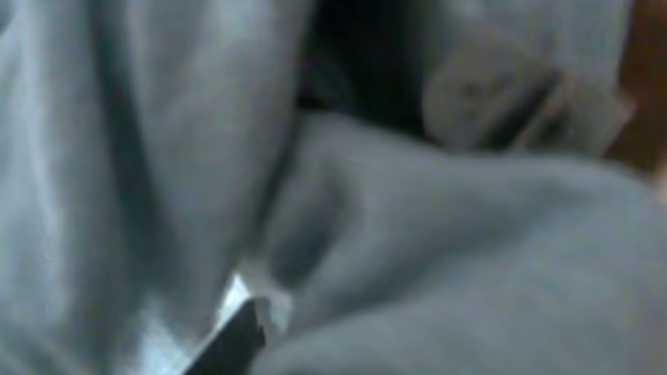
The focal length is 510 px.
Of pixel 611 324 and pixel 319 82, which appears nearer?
pixel 611 324

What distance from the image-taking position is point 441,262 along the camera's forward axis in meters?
0.069

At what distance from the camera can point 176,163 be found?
2.91 inches

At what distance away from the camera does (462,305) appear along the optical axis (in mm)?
65

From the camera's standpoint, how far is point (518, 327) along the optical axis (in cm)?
6.2

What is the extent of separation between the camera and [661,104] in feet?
0.250

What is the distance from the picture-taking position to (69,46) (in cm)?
7.0

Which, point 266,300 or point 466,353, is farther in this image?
point 266,300

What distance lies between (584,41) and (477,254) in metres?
0.035

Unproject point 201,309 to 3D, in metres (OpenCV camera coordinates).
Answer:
(-0.022, 0.020, 0.082)

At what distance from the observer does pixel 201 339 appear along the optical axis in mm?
85

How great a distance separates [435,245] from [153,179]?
0.139 feet

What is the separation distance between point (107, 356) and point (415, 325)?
52 millimetres

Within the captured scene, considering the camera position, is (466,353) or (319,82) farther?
(319,82)

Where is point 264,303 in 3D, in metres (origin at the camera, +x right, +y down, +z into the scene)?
(-0.012, 0.020, 0.086)

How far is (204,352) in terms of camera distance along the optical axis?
7.3 cm

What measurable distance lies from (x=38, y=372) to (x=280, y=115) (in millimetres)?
59

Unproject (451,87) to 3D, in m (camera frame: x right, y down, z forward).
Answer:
(0.018, -0.015, 0.077)

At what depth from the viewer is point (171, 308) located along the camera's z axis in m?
0.083

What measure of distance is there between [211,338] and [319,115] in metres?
0.039

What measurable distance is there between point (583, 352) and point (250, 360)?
45mm
